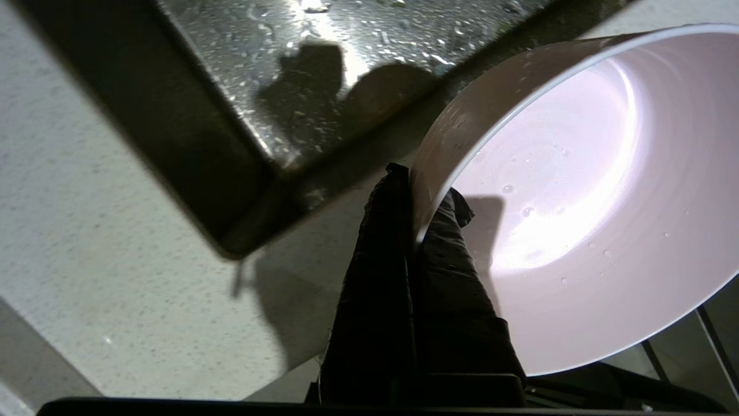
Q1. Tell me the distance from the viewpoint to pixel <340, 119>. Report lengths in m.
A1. 0.468 m

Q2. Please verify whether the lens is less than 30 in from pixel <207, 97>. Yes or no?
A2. Yes

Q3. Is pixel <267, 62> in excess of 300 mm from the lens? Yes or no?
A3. Yes

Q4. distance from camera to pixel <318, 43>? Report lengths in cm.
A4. 44.2 cm

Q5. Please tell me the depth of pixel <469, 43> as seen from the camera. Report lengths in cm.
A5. 44.1 cm

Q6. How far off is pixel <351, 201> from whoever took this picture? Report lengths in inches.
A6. 10.7 in

